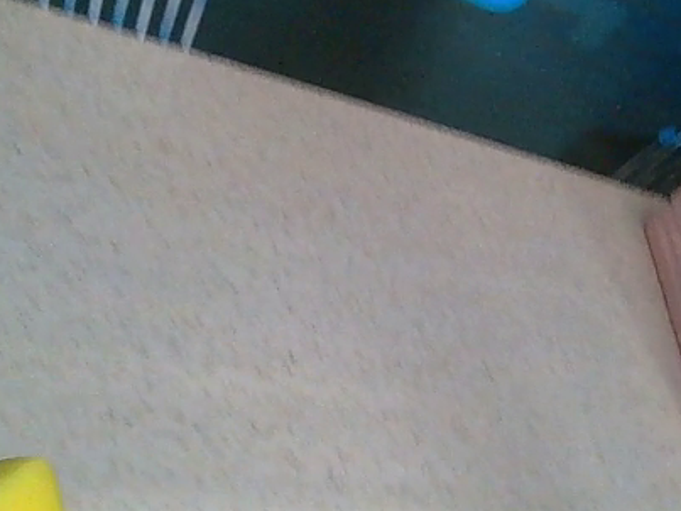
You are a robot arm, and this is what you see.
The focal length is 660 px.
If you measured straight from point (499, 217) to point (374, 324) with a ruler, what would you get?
20.3 cm
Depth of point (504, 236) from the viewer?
62.5 cm
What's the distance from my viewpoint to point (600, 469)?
53.2 cm
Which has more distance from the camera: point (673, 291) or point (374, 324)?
point (673, 291)
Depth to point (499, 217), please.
63.5 cm
